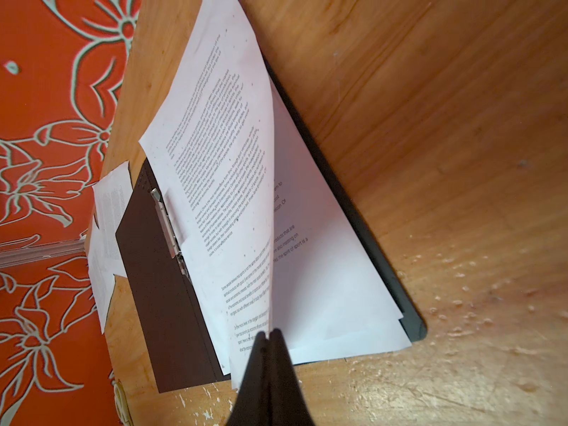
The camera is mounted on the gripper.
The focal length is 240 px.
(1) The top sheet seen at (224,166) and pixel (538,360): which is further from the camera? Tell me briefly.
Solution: The top sheet seen at (224,166) is the farther one.
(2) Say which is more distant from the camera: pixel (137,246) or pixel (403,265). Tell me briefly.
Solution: The more distant is pixel (137,246).
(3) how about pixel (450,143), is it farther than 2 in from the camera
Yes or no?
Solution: Yes
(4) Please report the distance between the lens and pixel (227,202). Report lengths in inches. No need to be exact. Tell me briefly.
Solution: Estimated at 9 in.
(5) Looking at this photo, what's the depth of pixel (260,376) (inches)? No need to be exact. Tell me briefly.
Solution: The depth is 3 in.
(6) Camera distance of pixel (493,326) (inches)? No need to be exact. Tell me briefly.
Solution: I'd say 5 in.
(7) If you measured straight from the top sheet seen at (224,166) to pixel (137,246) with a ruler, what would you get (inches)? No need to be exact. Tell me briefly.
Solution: It comes to 12 in.
